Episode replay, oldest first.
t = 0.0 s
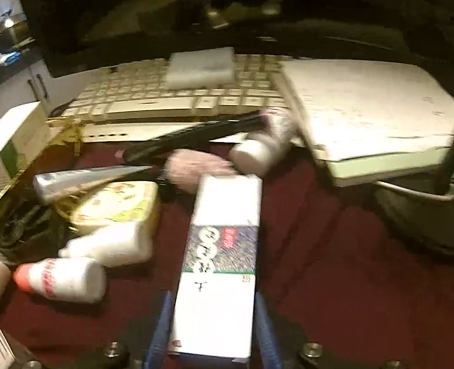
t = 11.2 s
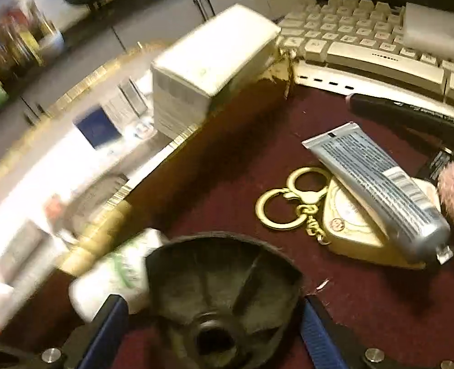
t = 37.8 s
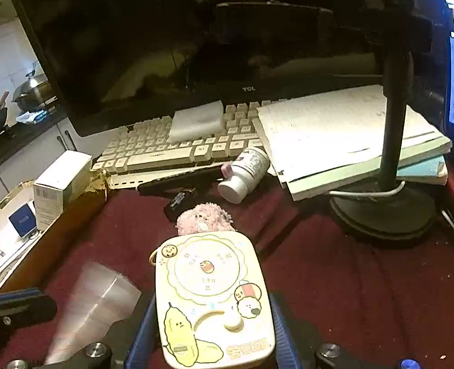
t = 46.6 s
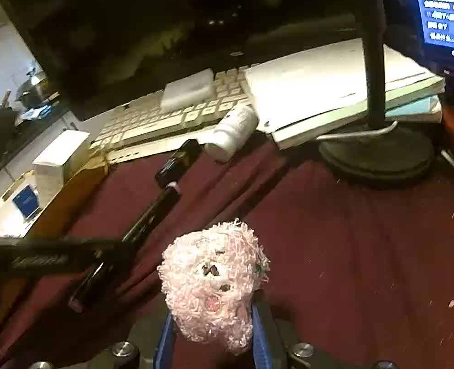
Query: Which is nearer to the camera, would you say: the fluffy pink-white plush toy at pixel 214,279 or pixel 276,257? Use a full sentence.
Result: Of the two, the fluffy pink-white plush toy at pixel 214,279 and pixel 276,257, the one nearest the camera is the fluffy pink-white plush toy at pixel 214,279.
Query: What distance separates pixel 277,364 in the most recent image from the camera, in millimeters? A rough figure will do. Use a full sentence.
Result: The distance from the camera to pixel 277,364 in the most recent image is 67 mm.
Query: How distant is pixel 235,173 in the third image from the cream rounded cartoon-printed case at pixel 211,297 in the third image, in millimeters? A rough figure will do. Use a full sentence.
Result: As the crow flies, the cream rounded cartoon-printed case at pixel 211,297 in the third image to pixel 235,173 in the third image is 196 mm.
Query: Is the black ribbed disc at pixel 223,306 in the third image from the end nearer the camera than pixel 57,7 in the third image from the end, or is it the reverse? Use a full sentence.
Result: Comparing the black ribbed disc at pixel 223,306 in the third image from the end with pixel 57,7 in the third image from the end, the nearer to the camera is the black ribbed disc at pixel 223,306 in the third image from the end.
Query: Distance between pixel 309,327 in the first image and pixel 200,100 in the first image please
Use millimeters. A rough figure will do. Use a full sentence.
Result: The distance from pixel 309,327 in the first image to pixel 200,100 in the first image is 236 mm.
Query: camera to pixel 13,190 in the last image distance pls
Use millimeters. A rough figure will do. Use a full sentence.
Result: The depth at pixel 13,190 in the last image is 417 mm.
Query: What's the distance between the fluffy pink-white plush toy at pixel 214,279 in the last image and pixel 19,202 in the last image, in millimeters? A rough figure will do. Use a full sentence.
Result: The segment joining the fluffy pink-white plush toy at pixel 214,279 in the last image and pixel 19,202 in the last image has a length of 337 mm.
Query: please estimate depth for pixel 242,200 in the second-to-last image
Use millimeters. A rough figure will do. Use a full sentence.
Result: From the lens, pixel 242,200 in the second-to-last image is about 298 mm away.
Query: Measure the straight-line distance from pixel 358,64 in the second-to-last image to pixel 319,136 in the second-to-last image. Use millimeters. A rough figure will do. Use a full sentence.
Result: The straight-line distance between pixel 358,64 in the second-to-last image and pixel 319,136 in the second-to-last image is 160 mm.
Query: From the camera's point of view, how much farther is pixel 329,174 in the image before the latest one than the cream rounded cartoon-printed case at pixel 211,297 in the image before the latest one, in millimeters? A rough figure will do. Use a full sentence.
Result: The camera's distance to pixel 329,174 in the image before the latest one is greater than its distance to the cream rounded cartoon-printed case at pixel 211,297 in the image before the latest one by 148 mm.
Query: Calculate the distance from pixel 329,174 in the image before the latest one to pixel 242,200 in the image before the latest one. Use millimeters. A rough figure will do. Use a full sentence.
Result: Measured point to point, pixel 329,174 in the image before the latest one and pixel 242,200 in the image before the latest one are 96 mm apart.
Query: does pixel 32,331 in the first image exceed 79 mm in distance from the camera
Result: Yes.
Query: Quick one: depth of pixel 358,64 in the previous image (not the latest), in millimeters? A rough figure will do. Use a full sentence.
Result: Looking through the camera, pixel 358,64 in the previous image (not the latest) is about 347 mm away.
